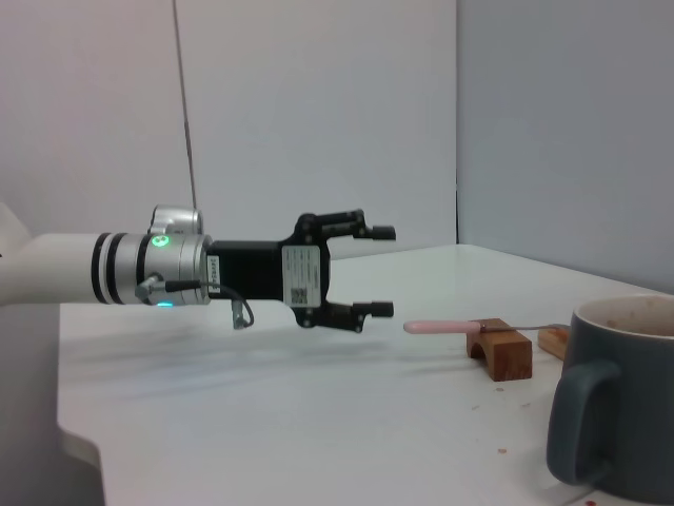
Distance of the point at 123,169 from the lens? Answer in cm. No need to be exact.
That's 82 cm.
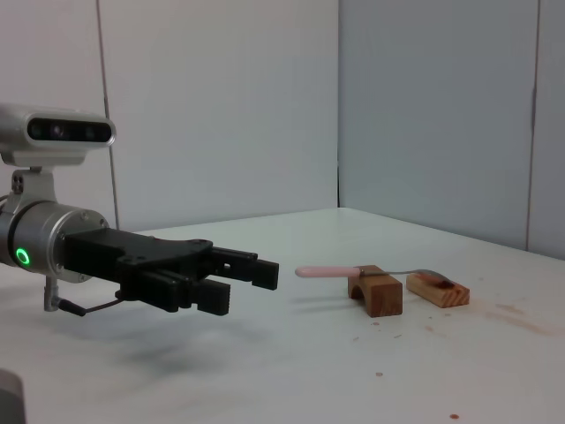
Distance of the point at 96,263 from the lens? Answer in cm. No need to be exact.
That's 38 cm.
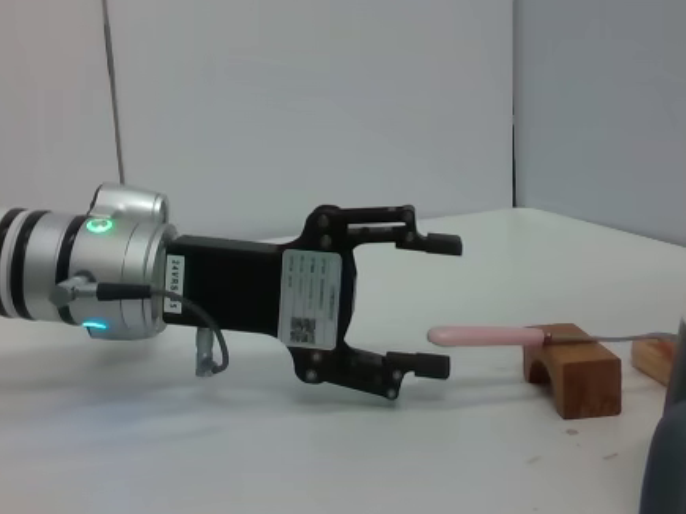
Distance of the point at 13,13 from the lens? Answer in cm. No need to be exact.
That's 80 cm.
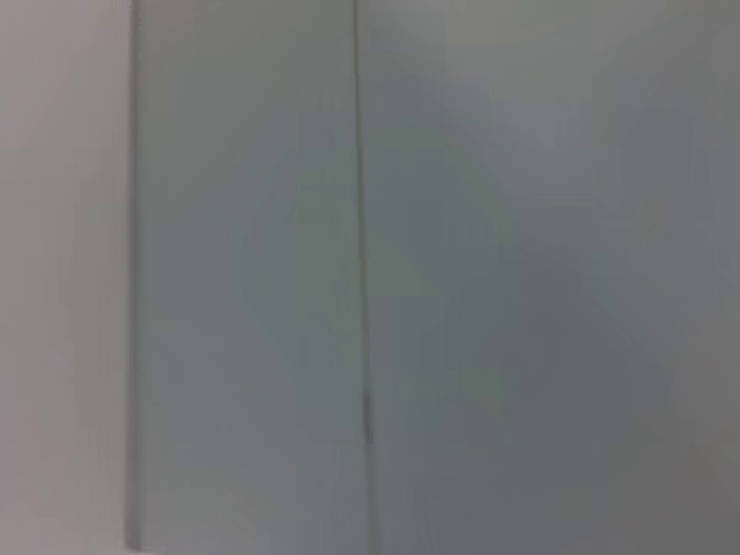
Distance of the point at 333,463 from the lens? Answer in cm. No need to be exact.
That's 68 cm.
